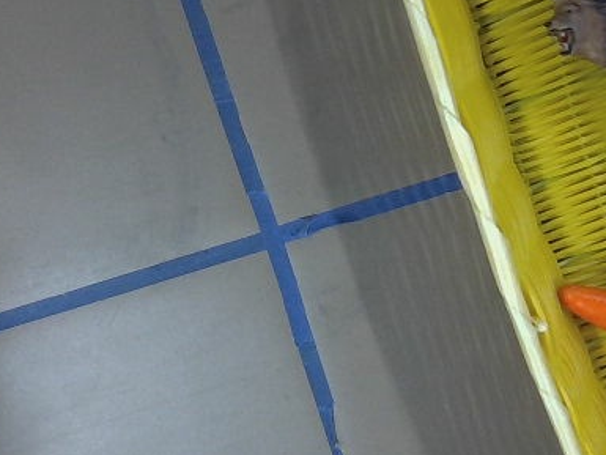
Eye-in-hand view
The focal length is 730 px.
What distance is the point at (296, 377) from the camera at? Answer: 40.7 centimeters
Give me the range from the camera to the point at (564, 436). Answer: 33.0 centimeters
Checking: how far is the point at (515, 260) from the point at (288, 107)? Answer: 13.7 centimeters
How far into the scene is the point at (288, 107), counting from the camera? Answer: 37.5 centimeters
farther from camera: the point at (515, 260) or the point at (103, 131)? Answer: the point at (103, 131)
